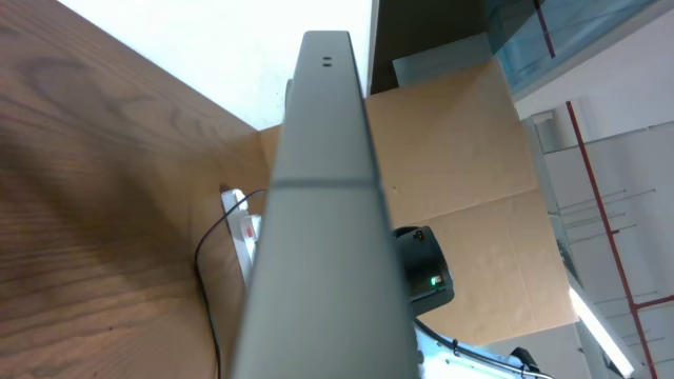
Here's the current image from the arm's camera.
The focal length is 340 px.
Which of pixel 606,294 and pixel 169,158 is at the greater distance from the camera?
pixel 606,294
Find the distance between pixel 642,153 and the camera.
316.8 centimetres
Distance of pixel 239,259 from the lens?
65.8 centimetres
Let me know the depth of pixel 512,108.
106.9 centimetres
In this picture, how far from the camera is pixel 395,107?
111.8 centimetres
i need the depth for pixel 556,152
335.1 centimetres
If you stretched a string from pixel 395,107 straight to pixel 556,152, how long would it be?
296.8 centimetres
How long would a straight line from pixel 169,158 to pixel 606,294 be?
396.0 centimetres
